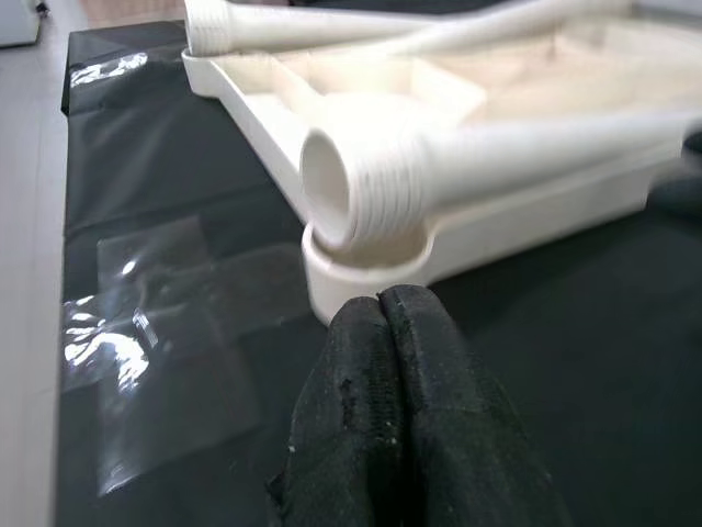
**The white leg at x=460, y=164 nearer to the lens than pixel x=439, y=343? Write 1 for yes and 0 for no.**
0

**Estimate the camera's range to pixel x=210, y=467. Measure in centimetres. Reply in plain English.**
Relative to the camera, pixel x=210, y=467 sits at a depth of 18.0 centimetres.

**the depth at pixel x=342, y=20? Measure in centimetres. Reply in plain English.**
The range from the camera to pixel x=342, y=20 is 42.7 centimetres.

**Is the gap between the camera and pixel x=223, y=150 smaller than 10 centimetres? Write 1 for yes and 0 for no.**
0

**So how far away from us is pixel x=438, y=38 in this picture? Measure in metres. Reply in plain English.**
The camera sees pixel x=438, y=38 at a depth of 0.433 metres.

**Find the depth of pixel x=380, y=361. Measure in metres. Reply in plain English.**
Along the camera's viewing axis, pixel x=380, y=361 is 0.067 metres out.

